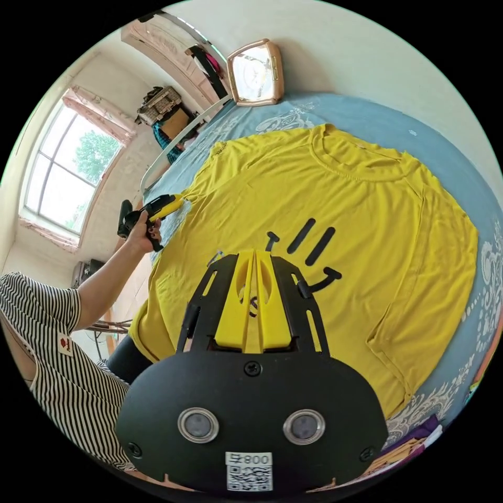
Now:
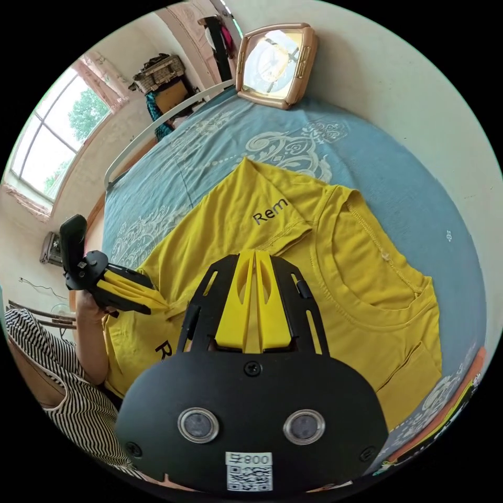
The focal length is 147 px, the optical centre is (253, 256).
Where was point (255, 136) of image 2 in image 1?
[260, 123]
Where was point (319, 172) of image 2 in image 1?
[305, 126]
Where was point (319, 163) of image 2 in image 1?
[305, 122]
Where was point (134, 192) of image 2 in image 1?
[173, 183]
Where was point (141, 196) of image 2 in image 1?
[181, 182]
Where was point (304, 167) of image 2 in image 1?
[296, 127]
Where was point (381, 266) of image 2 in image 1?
[360, 151]
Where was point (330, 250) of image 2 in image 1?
[323, 152]
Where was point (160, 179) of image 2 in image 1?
[196, 167]
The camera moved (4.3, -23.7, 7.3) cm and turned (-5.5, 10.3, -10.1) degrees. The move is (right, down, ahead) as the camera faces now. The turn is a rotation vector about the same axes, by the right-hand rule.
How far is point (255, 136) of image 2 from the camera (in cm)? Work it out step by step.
In image 1: (260, 123)
Lens distortion: too large to triangulate
Depth by eye ≈ 33.2 cm
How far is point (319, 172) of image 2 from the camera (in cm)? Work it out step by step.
In image 1: (305, 126)
Lens distortion: too large to triangulate
Depth by eye ≈ 25.3 cm
